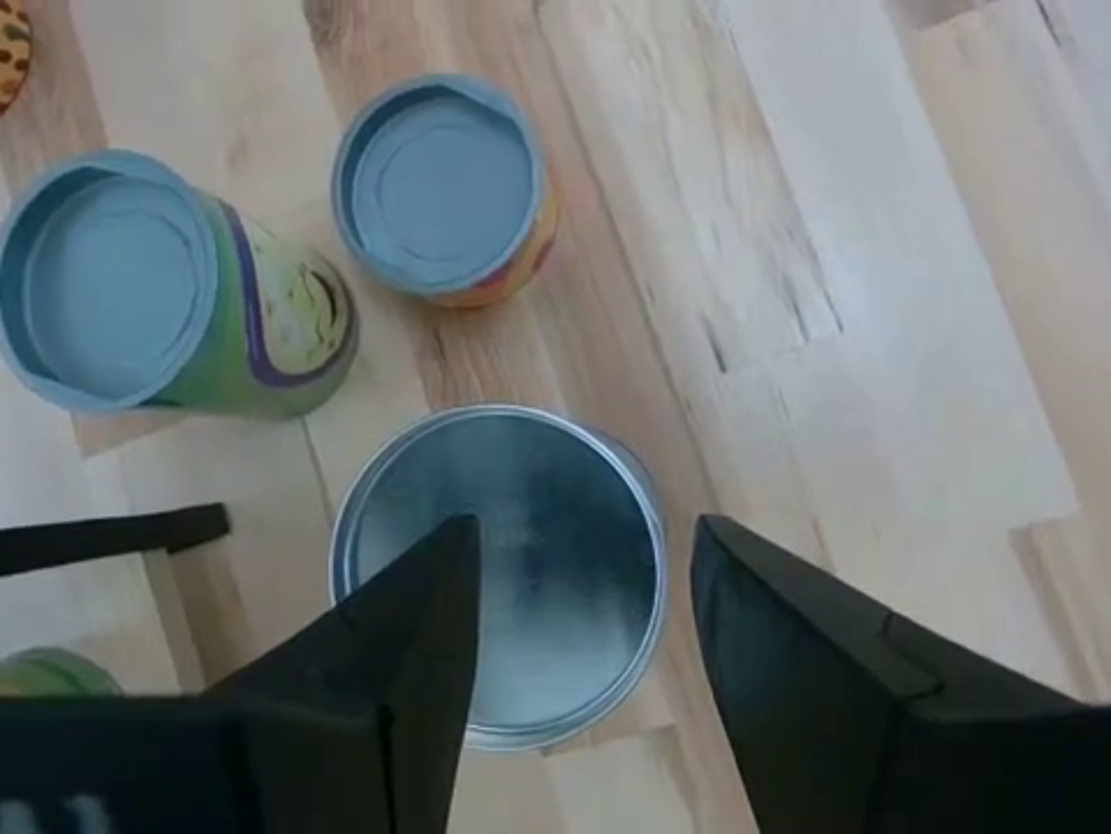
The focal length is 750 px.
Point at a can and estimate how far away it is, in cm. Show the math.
Pixel: (163, 309)
Opposite edges: (171, 406), (177, 174)
Size in pixels = √((177 - 171)² + (406 - 174)²) = 232 px
Actual size ≈ 5.7 cm
Depth = focal length × actual size / size in pixels = 750 × 5.7 / 232 = 18.4 cm
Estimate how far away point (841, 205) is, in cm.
22.8
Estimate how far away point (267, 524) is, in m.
0.263
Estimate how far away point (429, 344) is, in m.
0.254
